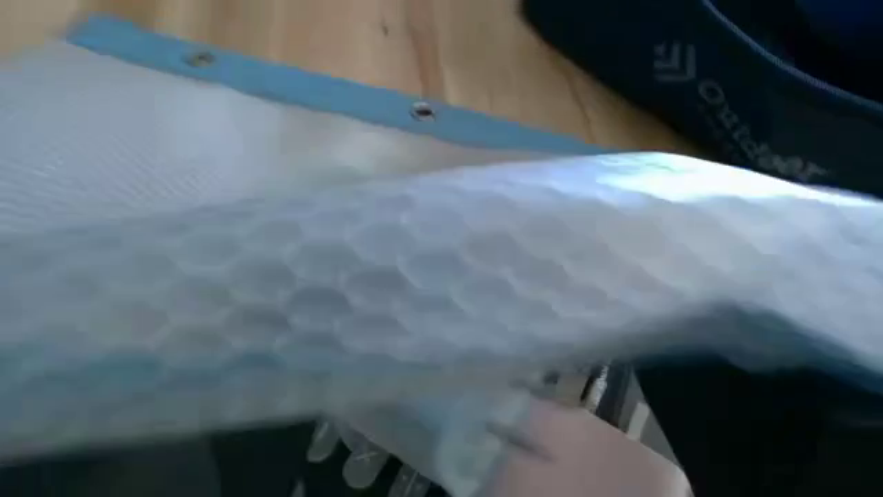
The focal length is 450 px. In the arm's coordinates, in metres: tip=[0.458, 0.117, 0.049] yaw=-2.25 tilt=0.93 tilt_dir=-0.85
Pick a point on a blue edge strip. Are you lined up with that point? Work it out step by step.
Blue edge strip: at (305, 90)
Where the gripper would land if it went straight down: (437, 383)
Error right in the image: about -0.065 m
Error up in the image: about 0.134 m
Image right, in the arm's axes = (cos(yaw), sin(yaw)) = (cos(-2.25), sin(-2.25)) = (-0.628, -0.778)
Image up, in the arm's axes = (-sin(yaw), cos(yaw)) = (0.778, -0.628)
Move = error right * image right + error up * image up = -0.065 * (-0.628, -0.778) + 0.134 * (0.778, -0.628) = (0.145, -0.034) m
Goal = tip + move = (0.458, 0.117) + (0.145, -0.034) = (0.603, 0.083) m
Length of the move = sqrt(0.145^2 + (-0.034)^2) = 0.149 m
Lined up (within 0.02 m)? 0.149 >= 0.02, so no
